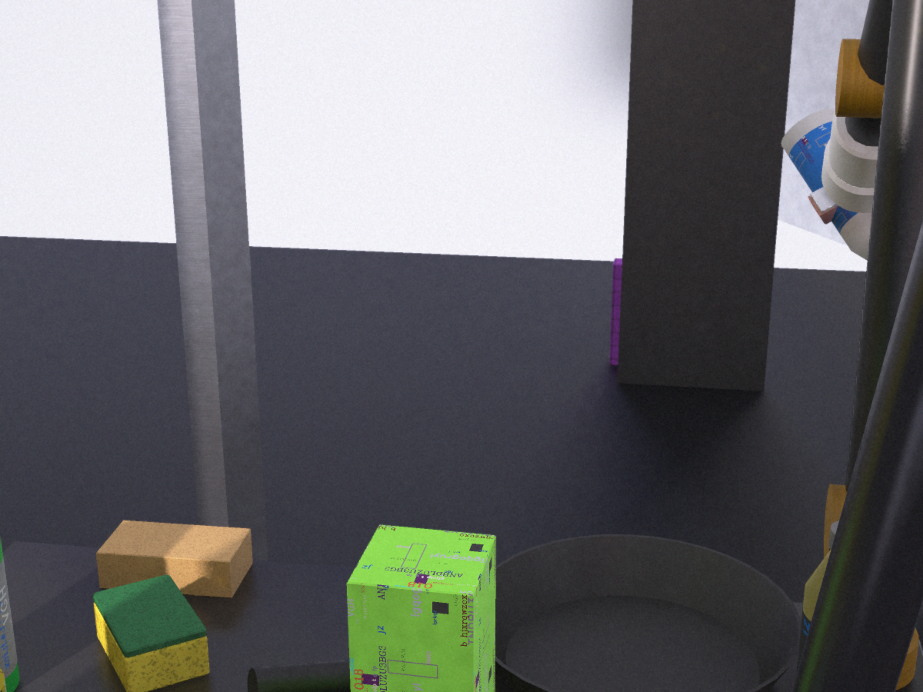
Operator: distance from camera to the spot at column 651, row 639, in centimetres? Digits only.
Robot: 99.1
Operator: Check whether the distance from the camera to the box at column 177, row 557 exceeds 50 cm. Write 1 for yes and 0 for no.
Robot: 1
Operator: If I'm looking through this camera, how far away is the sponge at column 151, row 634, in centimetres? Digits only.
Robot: 93.6
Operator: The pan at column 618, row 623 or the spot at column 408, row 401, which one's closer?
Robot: pan at column 618, row 623
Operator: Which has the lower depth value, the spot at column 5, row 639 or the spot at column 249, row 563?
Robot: spot at column 5, row 639
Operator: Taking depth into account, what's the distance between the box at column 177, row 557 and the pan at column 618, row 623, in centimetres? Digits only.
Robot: 35.6
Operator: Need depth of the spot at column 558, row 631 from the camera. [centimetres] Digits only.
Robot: 100.2
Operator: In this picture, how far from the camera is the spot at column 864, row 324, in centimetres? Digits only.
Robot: 88.3
